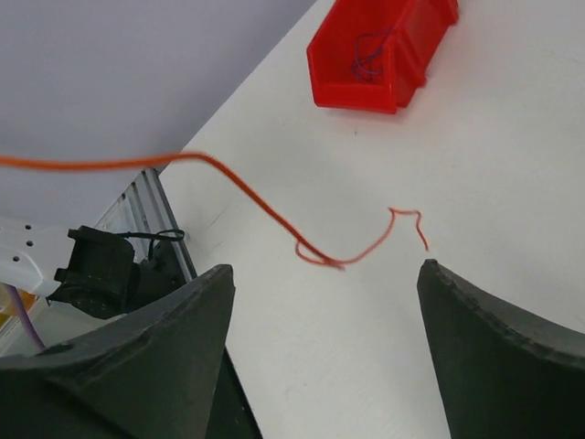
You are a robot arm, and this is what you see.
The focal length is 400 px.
<question>Range to pixel <131, 391> in inches? No need to be exact. Format: JSON</question>
<answer>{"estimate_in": 3}</answer>
<question>Range to pixel <194, 69> in inches? No need to be exact. Format: JSON</question>
<answer>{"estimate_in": 27}</answer>
<question>Range to pixel <479, 197> in inches? No need to be exact. Format: JSON</question>
<answer>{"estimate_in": 13}</answer>
<question>Range to pixel <146, 338> in inches? No need to be exact. Format: JSON</question>
<answer>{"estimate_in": 3}</answer>
<question>Range to pixel <518, 354> in inches? No need to be exact. Format: JSON</question>
<answer>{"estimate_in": 3}</answer>
<question>Range to pixel <335, 393> in inches? No need to be exact. Format: JSON</question>
<answer>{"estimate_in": 13}</answer>
<question>Camera-to-pixel <345, 48> range in inches? No need to be exact. Format: JSON</question>
<answer>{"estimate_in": 19}</answer>
<question>Using depth, how far is pixel <518, 354> from pixel <194, 69> in inches? No need to be exact. Format: JSON</question>
<answer>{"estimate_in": 28}</answer>
